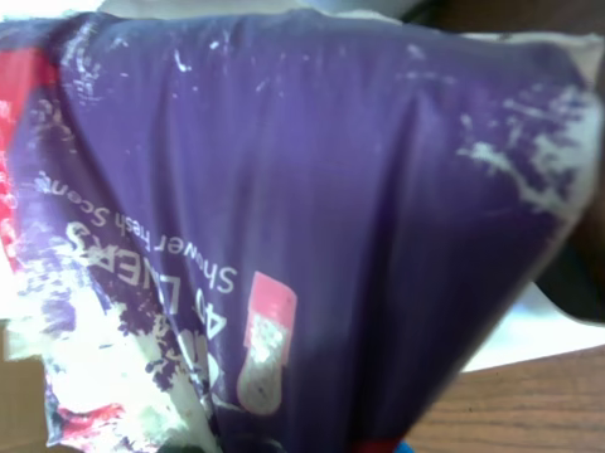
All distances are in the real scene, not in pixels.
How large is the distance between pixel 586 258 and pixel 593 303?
0.016 m

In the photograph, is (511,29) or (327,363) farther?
(511,29)

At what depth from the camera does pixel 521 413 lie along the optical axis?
172 mm

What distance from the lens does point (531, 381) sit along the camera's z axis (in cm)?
16.9

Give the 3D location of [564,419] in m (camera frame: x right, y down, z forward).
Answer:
(0.097, 0.072, 0.160)

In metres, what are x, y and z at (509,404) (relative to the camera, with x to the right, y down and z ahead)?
(0.085, 0.074, 0.176)

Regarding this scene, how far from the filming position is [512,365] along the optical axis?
17.5 centimetres

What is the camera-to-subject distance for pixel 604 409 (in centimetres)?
15.0

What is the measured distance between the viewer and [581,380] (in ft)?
0.510

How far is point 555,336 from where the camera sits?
0.518 feet

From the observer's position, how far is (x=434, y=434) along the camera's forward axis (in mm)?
205

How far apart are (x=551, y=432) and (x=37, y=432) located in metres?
0.846

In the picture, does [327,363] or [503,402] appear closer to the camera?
[327,363]

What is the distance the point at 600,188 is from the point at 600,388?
0.229 ft

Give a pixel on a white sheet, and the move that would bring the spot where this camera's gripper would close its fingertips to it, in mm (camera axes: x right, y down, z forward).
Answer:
(555, 330), offset (100, 4, 62)

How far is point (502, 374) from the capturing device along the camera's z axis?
0.586ft
